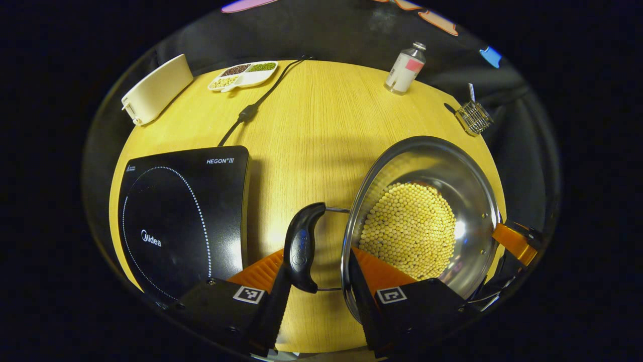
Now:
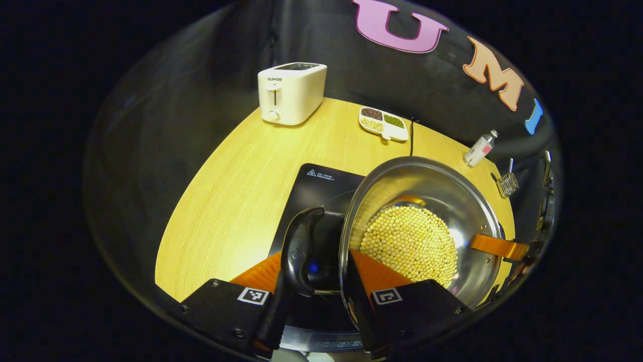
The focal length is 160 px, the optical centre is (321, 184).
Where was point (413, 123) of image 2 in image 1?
[298, 62]
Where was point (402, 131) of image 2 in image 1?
[264, 74]
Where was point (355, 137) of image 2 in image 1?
[199, 104]
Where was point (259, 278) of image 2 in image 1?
on the gripper
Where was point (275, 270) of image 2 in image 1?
on the gripper
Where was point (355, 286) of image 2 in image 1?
on the gripper
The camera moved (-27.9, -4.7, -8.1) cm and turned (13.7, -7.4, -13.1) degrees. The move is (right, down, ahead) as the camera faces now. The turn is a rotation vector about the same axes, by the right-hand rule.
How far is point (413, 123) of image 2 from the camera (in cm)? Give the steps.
Same point in image 1: (298, 62)
Lens distortion: too large to triangulate
Depth: about 50.4 cm
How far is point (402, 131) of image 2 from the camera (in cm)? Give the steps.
Same point in image 1: (264, 74)
Lens distortion: too large to triangulate
Depth: about 42.1 cm
